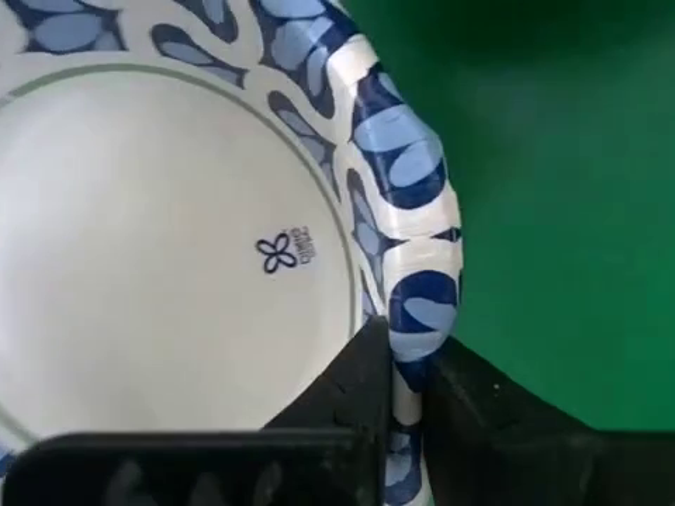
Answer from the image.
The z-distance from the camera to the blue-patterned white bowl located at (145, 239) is 14.4 cm.
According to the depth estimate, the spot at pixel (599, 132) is 13.0 cm from the camera.
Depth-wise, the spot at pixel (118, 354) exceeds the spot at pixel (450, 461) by 8.0 cm.
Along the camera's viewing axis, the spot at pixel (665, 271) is 13.9 cm out.
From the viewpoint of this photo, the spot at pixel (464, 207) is 13.9 cm away.
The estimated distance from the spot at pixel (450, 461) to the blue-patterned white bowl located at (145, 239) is 11.4 cm.
